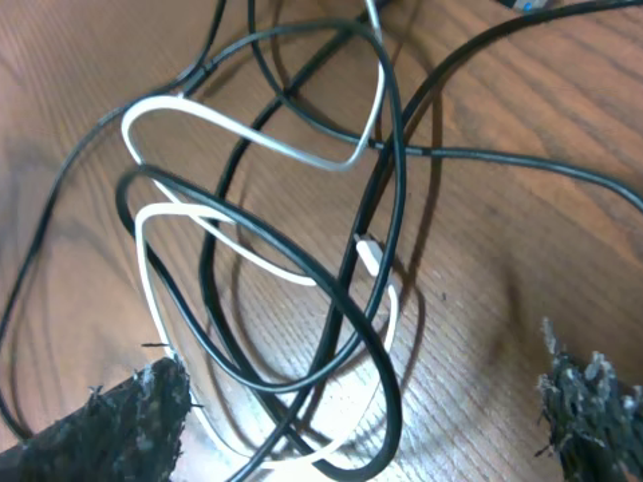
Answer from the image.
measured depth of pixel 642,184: 15 centimeters.
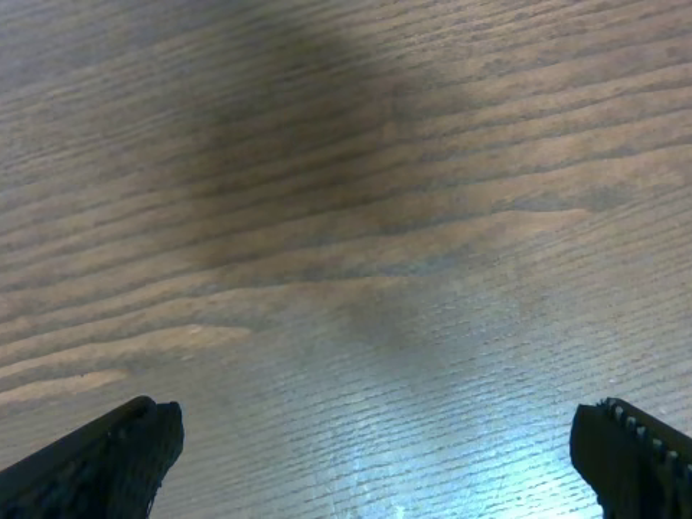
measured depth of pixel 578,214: 20 centimeters.
